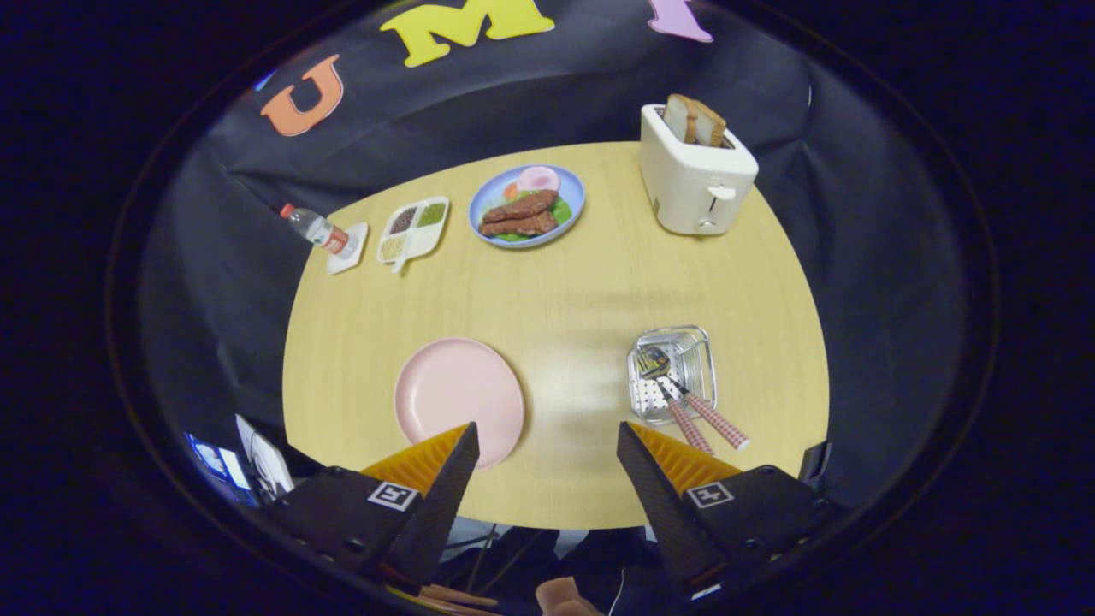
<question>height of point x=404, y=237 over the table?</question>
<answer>0.8 in</answer>
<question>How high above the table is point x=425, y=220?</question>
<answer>0.7 in</answer>
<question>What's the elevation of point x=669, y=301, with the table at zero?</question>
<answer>0.0 in</answer>
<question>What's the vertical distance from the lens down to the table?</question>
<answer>14.4 in</answer>
